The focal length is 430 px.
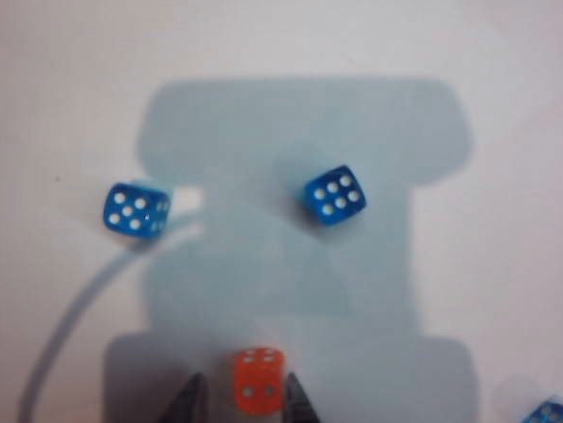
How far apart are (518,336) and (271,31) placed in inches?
3.92

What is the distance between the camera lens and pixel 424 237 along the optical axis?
11.0 centimetres

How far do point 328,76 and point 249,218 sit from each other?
0.136 ft

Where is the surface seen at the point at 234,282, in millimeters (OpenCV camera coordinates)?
(-12, 18, 112)

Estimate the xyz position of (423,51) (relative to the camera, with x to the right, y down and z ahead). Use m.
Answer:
(0.036, -0.040, 0.109)

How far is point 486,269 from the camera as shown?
0.362ft

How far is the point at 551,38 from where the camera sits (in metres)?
0.108

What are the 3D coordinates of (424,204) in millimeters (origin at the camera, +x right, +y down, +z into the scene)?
(36, -2, 110)

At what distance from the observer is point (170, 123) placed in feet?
0.366

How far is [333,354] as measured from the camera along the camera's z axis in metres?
0.112

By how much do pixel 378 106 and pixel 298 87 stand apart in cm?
2.1

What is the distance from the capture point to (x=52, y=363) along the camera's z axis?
11.5 centimetres

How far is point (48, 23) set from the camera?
11.2 cm

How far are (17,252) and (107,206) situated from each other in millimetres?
33

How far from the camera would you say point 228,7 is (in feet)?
0.361

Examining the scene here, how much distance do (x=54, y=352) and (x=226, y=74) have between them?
8.5 cm

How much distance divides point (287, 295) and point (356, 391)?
0.099 ft

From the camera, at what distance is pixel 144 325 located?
0.114m
